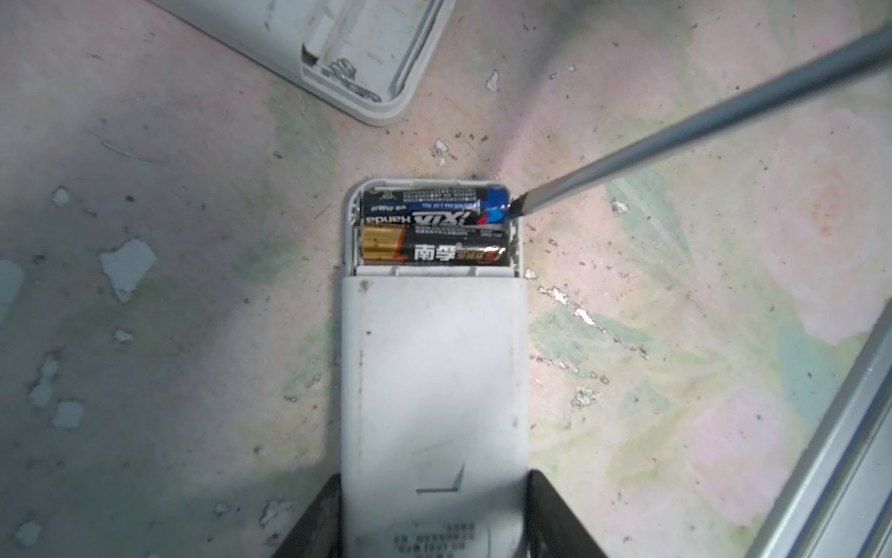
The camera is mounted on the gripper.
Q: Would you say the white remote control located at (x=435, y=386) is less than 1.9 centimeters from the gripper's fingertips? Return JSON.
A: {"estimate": false}
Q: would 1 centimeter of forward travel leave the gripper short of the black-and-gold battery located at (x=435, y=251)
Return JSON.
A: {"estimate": true}
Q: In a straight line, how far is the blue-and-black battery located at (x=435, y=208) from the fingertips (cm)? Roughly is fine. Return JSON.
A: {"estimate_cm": 8}
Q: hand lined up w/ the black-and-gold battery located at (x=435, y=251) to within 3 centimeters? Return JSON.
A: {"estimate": false}
